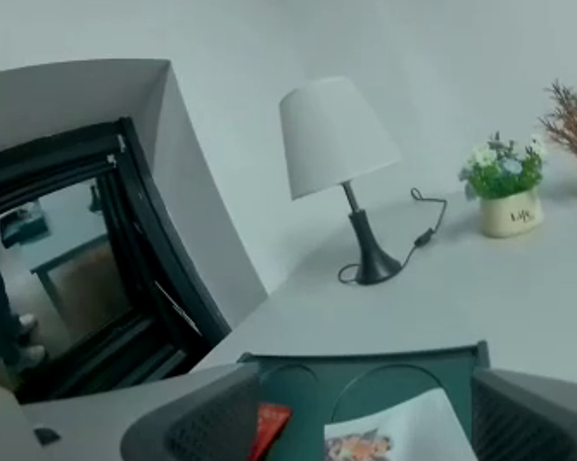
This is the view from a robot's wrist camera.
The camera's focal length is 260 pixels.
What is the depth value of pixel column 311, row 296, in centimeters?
52.9

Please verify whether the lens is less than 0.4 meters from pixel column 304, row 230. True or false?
False.

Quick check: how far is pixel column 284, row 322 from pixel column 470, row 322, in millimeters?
326

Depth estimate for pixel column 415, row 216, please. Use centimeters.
70.7

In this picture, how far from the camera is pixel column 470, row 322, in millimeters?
250

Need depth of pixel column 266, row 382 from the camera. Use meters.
0.227

